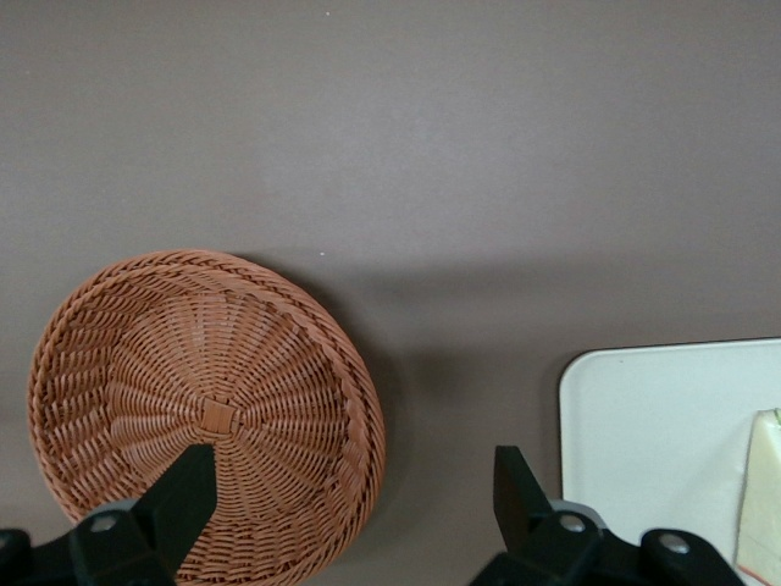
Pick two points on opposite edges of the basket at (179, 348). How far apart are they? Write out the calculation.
Physical size: about 29.1 cm
Opposite edges: (49, 322), (369, 512)
Apparent size = sqrt((369 - 49)^2 + (512 - 322)^2) = 372 px
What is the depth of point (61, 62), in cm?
38.5
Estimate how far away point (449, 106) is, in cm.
36.5
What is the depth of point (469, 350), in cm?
39.7
